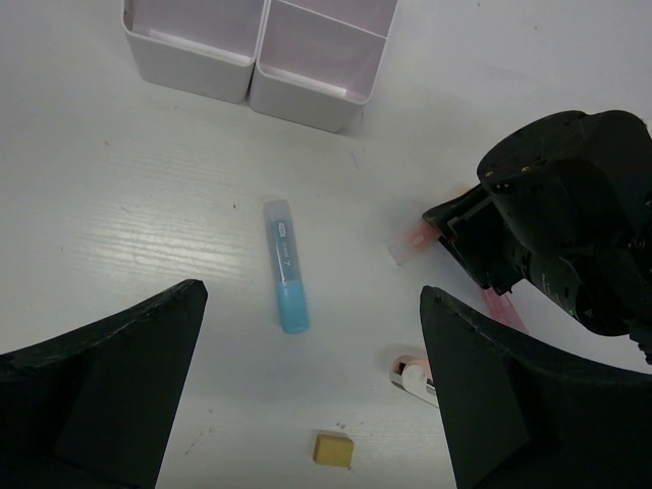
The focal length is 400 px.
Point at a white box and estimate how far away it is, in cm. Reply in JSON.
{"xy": [320, 55], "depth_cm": 33.9}
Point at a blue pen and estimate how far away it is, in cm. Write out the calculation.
Pixel: (290, 295)
Opposite edges: (274, 200), (296, 333)
Apparent size = √((296 − 274)² + (333 − 200)²) = 135 px
Actual size ≈ 11.8 cm
Depth = focal length × actual size / apparent size = 400 × 11.8 / 135 = 35.0 cm
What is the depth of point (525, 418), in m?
0.070
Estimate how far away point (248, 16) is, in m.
0.304
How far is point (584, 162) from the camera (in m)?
0.169
